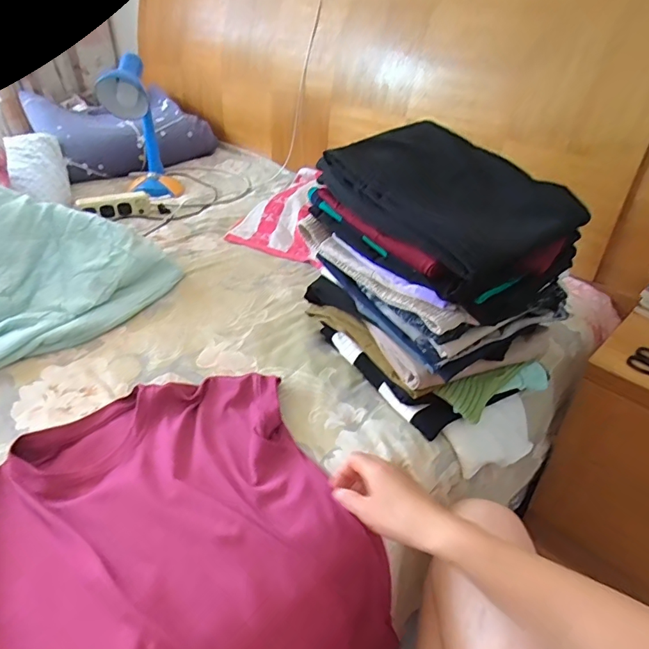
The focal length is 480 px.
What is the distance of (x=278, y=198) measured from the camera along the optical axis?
1248mm

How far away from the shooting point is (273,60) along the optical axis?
1338 millimetres

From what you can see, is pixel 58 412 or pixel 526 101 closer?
pixel 58 412

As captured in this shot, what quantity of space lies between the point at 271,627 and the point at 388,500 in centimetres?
16.8

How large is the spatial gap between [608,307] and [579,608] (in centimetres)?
71.9

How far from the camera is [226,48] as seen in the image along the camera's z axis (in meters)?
1.49

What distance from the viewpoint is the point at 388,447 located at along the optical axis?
645mm

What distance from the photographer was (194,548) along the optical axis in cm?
51.1

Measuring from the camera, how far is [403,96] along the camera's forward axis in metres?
1.10

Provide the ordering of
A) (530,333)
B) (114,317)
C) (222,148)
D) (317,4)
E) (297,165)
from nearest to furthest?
(530,333)
(114,317)
(317,4)
(297,165)
(222,148)

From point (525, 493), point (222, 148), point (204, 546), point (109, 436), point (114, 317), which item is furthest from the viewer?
point (222, 148)

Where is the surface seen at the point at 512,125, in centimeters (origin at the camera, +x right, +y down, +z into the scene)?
(38.7, -40.8, 98.3)

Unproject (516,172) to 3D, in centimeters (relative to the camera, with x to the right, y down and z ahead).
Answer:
(26.7, -21.1, 66.6)

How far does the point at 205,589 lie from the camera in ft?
1.57

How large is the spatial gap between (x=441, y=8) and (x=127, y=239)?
0.76 m

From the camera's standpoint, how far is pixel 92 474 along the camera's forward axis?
58.3cm

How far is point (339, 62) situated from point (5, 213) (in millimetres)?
868

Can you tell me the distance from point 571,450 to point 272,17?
4.218 feet

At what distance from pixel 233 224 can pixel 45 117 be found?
0.81m

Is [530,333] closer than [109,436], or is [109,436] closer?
[109,436]

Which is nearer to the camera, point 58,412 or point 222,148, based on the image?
point 58,412

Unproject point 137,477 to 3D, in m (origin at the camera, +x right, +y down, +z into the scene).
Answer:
(-0.226, 0.185, 0.581)

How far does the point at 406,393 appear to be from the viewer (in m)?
0.68
